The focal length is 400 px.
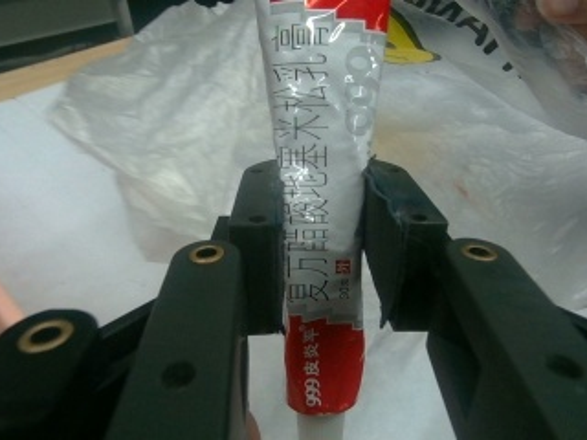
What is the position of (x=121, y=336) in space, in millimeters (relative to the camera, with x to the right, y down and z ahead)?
(-29, 20, 68)

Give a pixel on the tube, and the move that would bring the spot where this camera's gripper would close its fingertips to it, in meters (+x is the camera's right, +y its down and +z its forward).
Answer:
(325, 165), offset (0.001, -0.008, -0.016)

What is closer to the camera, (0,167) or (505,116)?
(0,167)

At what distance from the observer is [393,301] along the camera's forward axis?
7.7 centimetres

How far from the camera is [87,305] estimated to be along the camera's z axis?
9.02 inches

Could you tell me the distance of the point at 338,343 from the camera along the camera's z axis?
0.325 feet

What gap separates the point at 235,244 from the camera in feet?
0.257

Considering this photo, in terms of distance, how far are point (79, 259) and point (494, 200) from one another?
0.996ft

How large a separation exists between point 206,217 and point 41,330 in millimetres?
221

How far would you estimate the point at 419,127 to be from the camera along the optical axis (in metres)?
0.377

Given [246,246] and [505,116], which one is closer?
[246,246]

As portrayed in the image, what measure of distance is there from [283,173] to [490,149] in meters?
0.329

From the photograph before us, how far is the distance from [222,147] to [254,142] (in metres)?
0.027

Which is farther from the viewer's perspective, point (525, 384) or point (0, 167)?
point (0, 167)

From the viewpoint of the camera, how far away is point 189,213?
28.3 centimetres

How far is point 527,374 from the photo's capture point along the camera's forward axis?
4.8cm

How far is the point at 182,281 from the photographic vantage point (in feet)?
0.224

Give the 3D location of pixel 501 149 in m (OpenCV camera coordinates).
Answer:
(0.192, -0.065, 0.362)
